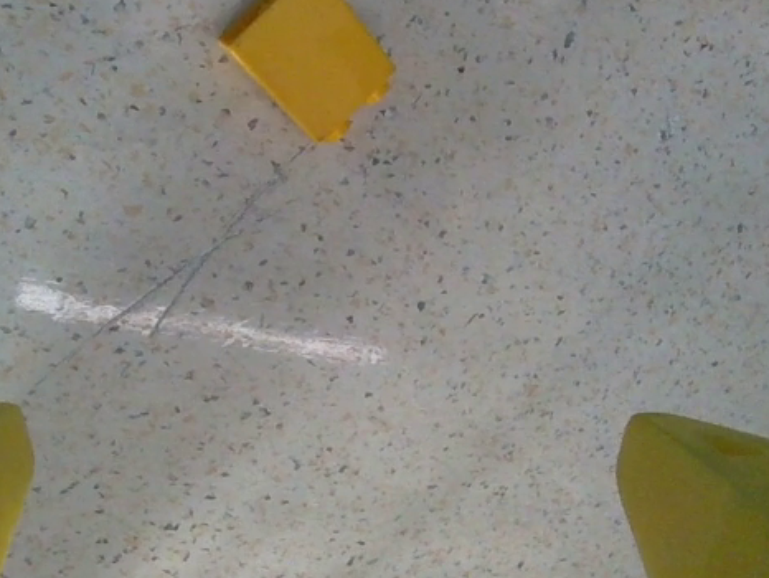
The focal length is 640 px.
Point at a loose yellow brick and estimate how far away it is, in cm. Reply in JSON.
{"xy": [309, 52], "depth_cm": 17.2}
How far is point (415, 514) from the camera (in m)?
0.278
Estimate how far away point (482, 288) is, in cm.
24.2
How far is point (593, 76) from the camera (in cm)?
22.4
